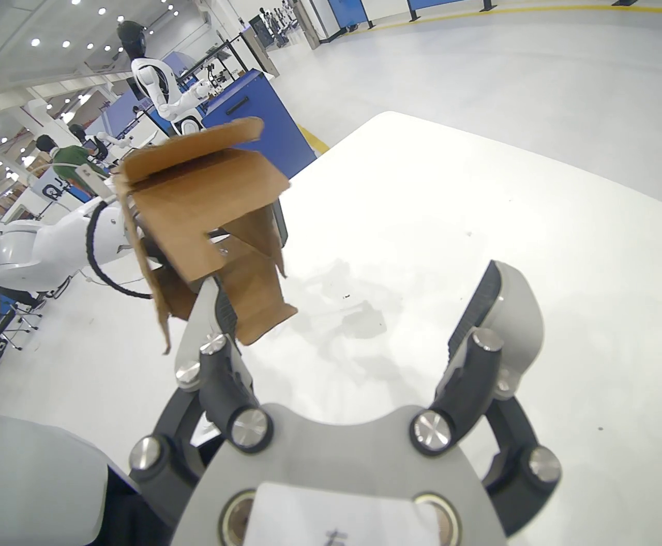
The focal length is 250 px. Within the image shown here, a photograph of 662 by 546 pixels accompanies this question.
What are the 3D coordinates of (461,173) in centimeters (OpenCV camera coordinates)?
(22.4, -15.7, 43.9)

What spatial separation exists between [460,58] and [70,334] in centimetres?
503.5

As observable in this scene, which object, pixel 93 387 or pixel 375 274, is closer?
pixel 375 274

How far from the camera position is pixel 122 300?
2.509 metres

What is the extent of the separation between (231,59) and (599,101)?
4.567 meters

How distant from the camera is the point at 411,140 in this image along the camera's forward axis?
22.30 inches

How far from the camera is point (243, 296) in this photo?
174 mm

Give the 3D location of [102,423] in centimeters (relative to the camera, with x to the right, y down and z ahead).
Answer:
(-164.0, 114.1, 157.3)

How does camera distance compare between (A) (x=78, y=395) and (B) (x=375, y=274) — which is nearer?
(B) (x=375, y=274)

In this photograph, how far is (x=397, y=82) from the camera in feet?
7.994

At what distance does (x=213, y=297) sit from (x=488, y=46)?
3062mm

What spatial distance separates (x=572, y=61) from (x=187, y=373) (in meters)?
2.483

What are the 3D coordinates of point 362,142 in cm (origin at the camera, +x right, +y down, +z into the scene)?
(7.5, -31.7, 66.0)

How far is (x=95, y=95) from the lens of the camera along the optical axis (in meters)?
4.315

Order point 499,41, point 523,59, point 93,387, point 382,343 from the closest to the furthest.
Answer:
1. point 382,343
2. point 523,59
3. point 93,387
4. point 499,41

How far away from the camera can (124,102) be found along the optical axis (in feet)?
12.654

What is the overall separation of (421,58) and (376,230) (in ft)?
10.062

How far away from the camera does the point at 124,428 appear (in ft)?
4.785

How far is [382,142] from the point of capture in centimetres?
61.8

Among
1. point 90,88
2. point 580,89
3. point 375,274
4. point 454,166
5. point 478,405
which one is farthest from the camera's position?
point 90,88

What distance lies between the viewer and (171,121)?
200.0cm

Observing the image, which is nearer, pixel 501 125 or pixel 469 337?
pixel 469 337

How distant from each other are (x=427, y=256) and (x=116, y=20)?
7.344 metres
